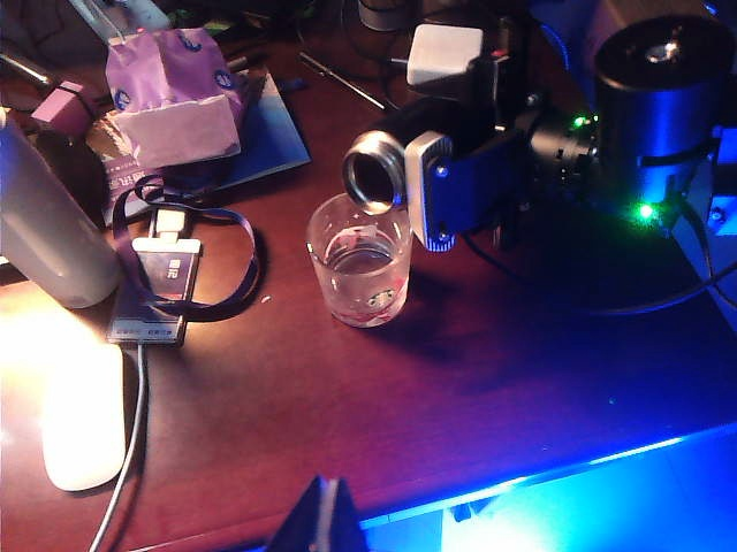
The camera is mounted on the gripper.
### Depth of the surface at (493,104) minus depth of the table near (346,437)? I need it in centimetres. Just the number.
-5.9

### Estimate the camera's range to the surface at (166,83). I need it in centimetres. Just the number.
46.1

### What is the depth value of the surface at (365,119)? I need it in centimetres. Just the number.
56.6

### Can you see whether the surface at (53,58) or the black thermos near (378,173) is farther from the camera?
surface at (53,58)

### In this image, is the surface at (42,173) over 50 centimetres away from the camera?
No.

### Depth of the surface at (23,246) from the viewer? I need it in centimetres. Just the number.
37.5

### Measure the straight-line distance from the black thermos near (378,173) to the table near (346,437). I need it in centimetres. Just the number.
20.2

